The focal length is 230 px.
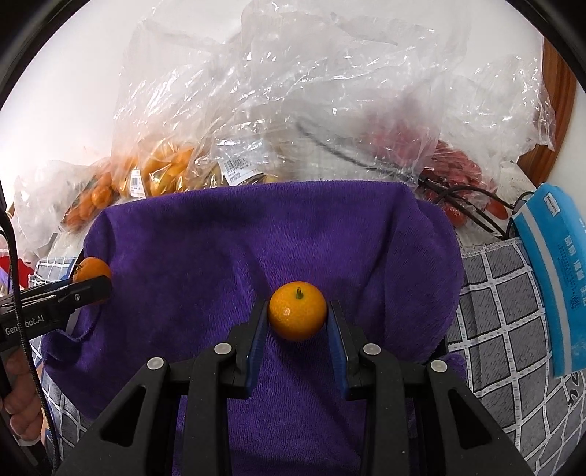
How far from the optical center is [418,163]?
0.155 m

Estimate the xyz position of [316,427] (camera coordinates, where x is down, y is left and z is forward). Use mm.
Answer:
(99, -10, 97)

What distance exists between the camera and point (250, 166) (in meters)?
0.193

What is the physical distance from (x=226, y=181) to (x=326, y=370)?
17.5 centimetres

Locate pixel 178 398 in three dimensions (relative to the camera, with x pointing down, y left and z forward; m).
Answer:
(0.054, 0.043, 0.060)

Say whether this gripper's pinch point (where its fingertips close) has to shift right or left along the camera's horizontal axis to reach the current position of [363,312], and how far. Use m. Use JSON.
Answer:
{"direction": "right", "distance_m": 0.040}

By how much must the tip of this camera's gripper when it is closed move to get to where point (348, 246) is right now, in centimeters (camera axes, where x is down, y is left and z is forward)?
(-3.9, -3.4, 2.5)

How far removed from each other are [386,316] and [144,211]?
230 millimetres

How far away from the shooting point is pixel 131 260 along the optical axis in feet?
0.605

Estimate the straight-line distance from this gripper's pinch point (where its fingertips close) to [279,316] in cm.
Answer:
2.7

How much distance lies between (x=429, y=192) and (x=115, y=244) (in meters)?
0.323

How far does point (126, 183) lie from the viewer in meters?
0.245

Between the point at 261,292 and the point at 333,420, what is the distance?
9.4 cm

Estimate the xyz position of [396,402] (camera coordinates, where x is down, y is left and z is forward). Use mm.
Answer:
(43, -28, 48)

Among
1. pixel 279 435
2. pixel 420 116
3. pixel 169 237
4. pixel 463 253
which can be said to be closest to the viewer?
pixel 279 435

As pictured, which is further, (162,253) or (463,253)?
(162,253)

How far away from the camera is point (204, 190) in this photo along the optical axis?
0.176 metres

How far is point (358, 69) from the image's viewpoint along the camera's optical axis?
10.1cm

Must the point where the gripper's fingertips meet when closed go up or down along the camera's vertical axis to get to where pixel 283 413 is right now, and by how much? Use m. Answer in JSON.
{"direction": "down", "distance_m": 0.057}

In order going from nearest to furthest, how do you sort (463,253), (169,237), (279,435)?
1. (279,435)
2. (463,253)
3. (169,237)

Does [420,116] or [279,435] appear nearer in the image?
[279,435]

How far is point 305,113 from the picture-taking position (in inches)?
5.58

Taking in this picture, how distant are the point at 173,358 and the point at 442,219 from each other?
0.211 m

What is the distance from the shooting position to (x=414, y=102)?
0.107 meters

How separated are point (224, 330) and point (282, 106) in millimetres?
163

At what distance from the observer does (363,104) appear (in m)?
0.121

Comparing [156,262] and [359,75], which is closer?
[359,75]
